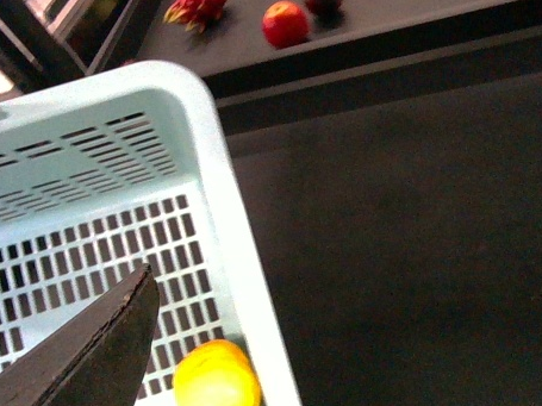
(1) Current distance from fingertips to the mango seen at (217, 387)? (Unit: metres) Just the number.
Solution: 0.296
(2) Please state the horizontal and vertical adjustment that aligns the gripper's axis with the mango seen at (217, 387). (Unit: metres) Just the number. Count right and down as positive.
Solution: (-0.069, 0.248)
